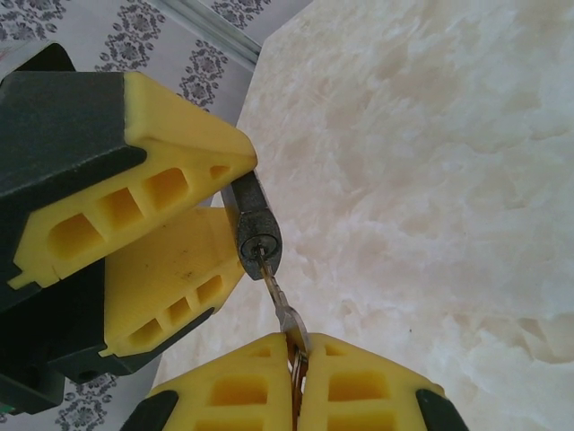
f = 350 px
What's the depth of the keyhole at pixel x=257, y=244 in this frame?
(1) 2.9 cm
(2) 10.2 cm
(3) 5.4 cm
(2)
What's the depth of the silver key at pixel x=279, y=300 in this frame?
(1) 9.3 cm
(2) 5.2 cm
(1)
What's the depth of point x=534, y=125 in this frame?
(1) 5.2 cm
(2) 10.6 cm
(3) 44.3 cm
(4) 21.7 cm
(4)
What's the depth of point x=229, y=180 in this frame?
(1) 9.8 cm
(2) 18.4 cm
(1)
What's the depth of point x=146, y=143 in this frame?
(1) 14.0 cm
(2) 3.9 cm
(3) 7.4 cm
(3)
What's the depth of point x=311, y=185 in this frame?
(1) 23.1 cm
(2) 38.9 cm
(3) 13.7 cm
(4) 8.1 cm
(2)
